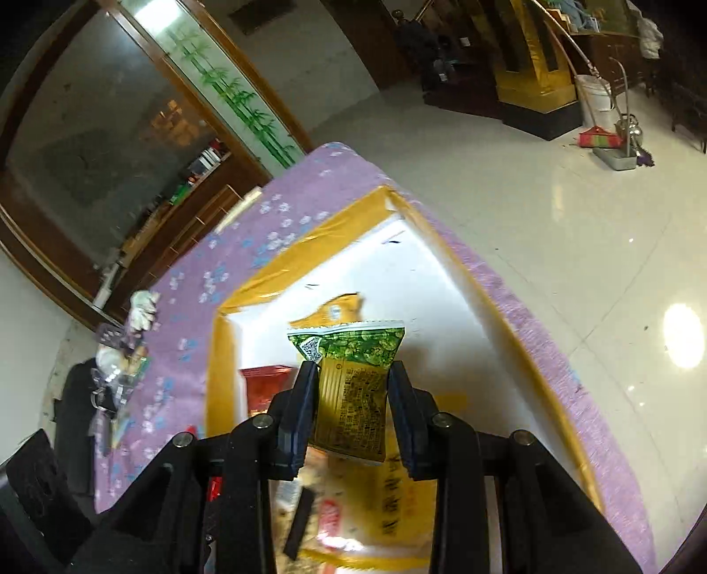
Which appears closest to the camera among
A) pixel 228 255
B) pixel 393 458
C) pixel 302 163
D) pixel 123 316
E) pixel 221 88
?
pixel 393 458

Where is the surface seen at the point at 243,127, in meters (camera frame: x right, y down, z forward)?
(-0.503, -0.782, 0.997)

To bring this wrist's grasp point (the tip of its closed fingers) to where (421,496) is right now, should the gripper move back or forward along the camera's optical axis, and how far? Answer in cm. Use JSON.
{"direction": "back", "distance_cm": 2.8}

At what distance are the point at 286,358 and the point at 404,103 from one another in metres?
3.515

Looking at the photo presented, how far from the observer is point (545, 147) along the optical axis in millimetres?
1234

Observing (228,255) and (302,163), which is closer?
(228,255)

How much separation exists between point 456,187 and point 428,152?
1.862ft

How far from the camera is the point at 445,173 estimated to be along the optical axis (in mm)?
1570

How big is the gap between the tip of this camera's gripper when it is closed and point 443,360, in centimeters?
6.5

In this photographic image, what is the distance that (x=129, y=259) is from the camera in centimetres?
101.5

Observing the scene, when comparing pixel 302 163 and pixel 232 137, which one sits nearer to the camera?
pixel 302 163

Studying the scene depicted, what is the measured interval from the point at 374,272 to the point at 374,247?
31 millimetres

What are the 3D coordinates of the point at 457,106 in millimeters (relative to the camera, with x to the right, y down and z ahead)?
(996, -1824, 1983)

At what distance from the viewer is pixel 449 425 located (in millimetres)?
74

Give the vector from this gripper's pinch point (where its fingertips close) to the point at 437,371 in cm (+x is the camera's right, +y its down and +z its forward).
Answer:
(5.2, 1.0, 3.1)

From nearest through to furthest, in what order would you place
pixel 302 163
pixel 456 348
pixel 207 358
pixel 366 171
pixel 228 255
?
pixel 456 348, pixel 207 358, pixel 366 171, pixel 228 255, pixel 302 163

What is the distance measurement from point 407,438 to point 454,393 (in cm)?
8.5

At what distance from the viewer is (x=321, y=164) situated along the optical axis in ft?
1.538

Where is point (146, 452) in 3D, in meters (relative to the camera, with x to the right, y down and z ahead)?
(-0.318, 0.240, 0.276)

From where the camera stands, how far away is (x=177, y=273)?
562 mm

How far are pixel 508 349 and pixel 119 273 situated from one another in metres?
1.657

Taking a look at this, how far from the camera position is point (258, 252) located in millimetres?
396

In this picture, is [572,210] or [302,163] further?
[572,210]

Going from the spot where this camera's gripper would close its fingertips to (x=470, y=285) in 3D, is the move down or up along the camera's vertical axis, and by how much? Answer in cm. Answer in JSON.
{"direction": "up", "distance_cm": 4.3}

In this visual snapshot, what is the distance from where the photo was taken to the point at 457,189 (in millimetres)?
1439

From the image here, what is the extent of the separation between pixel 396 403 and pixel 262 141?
133.0 centimetres

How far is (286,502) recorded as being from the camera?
0.454ft
